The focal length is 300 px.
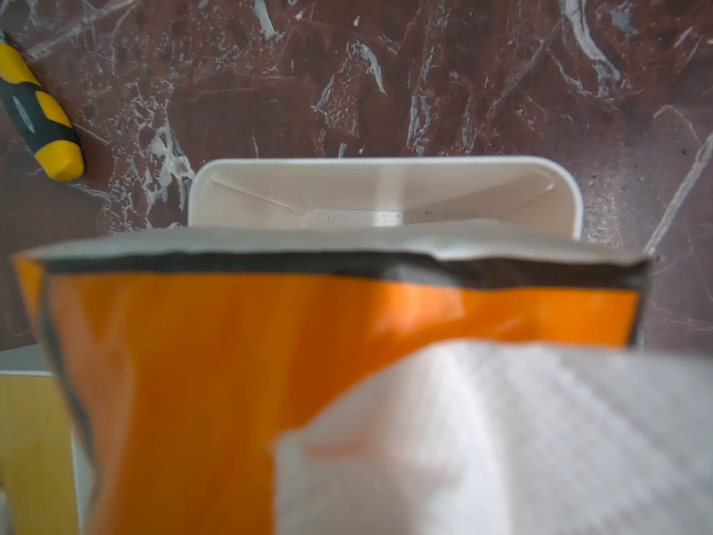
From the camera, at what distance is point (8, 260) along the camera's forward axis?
26.9cm

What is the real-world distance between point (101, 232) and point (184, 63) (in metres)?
0.14

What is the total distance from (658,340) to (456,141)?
0.15 m

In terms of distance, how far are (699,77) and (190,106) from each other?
0.991ft

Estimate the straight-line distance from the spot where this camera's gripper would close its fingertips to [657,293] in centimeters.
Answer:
17.8

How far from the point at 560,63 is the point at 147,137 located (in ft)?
0.92

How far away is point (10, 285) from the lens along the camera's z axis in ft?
0.89

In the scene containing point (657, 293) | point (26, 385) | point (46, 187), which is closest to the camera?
point (26, 385)

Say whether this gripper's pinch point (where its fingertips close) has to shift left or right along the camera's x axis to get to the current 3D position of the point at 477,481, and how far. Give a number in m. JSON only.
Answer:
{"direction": "right", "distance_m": 0.020}

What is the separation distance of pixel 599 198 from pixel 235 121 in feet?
0.76

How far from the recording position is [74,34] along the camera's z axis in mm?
239

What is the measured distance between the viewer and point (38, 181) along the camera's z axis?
256 mm

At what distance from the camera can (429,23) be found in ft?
0.59

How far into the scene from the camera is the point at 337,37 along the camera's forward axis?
7.56 inches

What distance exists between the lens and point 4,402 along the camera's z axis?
140 mm

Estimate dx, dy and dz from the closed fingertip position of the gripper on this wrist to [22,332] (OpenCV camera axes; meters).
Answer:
(-0.309, 0.006, 0.174)

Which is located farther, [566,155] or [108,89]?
[108,89]

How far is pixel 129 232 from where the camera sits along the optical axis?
235mm

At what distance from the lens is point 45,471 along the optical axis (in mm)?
137

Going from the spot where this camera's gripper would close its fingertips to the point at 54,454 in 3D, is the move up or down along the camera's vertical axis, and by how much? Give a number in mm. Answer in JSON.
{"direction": "down", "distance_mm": 31}

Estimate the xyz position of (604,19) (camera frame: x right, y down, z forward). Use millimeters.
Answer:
(130, -122, 161)

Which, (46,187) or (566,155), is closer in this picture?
(566,155)

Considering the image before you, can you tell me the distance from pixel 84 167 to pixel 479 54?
308mm

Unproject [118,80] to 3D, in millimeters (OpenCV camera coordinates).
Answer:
(-189, -139, 231)

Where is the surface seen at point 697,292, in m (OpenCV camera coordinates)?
(0.174, 0.012, 0.158)

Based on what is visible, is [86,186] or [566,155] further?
[86,186]

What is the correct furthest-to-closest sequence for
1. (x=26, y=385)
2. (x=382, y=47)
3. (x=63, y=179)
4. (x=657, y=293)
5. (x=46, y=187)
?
1. (x=46, y=187)
2. (x=63, y=179)
3. (x=382, y=47)
4. (x=657, y=293)
5. (x=26, y=385)
